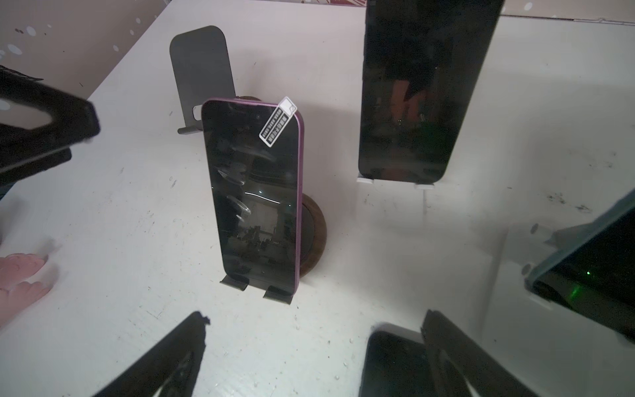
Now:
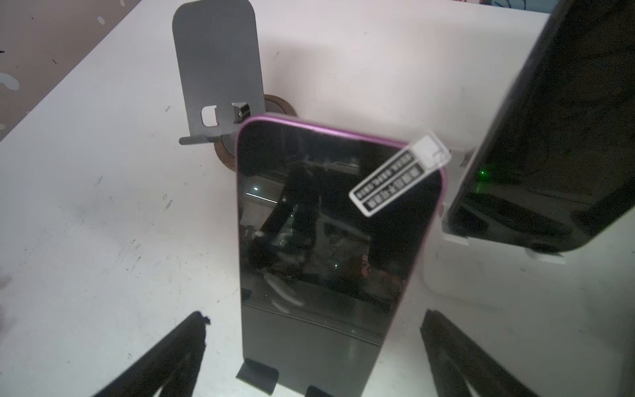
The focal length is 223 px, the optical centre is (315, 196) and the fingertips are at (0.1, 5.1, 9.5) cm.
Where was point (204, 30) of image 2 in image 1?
[191, 51]
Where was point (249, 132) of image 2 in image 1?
[207, 109]
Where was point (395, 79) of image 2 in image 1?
[344, 76]
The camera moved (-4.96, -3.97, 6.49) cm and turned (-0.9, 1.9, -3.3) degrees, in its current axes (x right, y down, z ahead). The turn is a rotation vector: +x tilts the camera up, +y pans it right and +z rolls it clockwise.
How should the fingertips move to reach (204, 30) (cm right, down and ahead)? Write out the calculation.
Match in image 1: (191, 51)
Lens distortion: small, but non-square pixels can throw off triangulation
Estimated depth ≈ 17.1 cm
Right of the camera ≈ -8.5 cm
Down from the camera ≈ -11.9 cm
Offset = (right, down, depth) - fingertips = (-8.5, -11.9, 17.1) - (0.1, 5.1, 9.5) = (-8.6, -17.0, 7.6) cm
Would closing now pinch that exact spot? no
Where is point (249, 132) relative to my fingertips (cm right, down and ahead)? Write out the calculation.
Match in image 1: (207, 109)
Lens distortion: small
Corrected for the turn = (207, 109) rotated by (0.9, -1.9, 3.3) degrees = (202, 97)
Parallax in x = 202 - 249 = -47 px
Pixels from centre = 202 - 315 = -113 px
Depth = (focal length × move right - pixels from centre × move ahead) / parallax = (223 × (-4.96) - (-113) × 6.49) / (-47) = (-1106.08 - (-733.37)) / (-47) = -372.71 / (-47) = 7.9 cm
Right of the camera ≈ -2.4 cm
Down from the camera ≈ -2.1 cm
Offset = (right, down, depth) - fingertips = (-2.4, -2.1, 7.9) - (0.1, 5.1, 9.5) = (-2.5, -7.2, -1.6) cm
Would closing now pinch that exact spot? no
